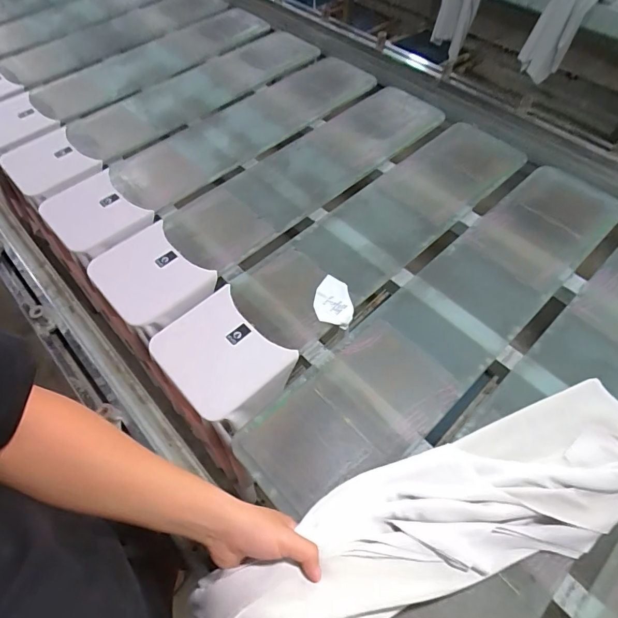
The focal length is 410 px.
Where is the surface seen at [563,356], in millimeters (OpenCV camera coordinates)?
(418, 78, 677)

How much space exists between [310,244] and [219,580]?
1.831 feet

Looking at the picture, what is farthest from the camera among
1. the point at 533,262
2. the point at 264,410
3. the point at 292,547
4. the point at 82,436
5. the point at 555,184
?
the point at 555,184

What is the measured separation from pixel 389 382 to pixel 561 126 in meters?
1.076

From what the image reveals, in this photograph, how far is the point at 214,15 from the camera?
68.44 inches

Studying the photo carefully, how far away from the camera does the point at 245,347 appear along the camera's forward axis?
2.258ft

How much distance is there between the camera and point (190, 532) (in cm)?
42.9

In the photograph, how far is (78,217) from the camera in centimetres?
86.6

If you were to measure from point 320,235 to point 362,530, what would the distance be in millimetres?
530

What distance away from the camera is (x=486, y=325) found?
28.05 inches

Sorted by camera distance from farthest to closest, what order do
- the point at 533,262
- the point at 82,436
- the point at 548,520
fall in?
the point at 533,262 > the point at 548,520 > the point at 82,436

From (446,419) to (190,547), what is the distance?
0.392 metres

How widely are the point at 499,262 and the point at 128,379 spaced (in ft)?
2.245

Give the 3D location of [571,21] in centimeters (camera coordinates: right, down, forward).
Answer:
(86.1, -94.4, 135.2)

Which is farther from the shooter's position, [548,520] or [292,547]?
[548,520]

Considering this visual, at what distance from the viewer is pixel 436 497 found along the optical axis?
52.6cm

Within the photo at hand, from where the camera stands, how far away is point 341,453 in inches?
23.29

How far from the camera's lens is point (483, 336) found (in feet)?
2.294

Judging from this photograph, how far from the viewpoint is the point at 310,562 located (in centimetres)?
44.0

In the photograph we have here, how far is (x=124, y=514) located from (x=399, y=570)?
30.7 cm

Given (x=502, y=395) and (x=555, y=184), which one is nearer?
(x=502, y=395)

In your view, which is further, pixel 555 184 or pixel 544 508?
pixel 555 184

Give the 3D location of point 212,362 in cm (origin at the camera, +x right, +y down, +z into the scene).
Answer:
(-15.8, 8.7, 67.6)
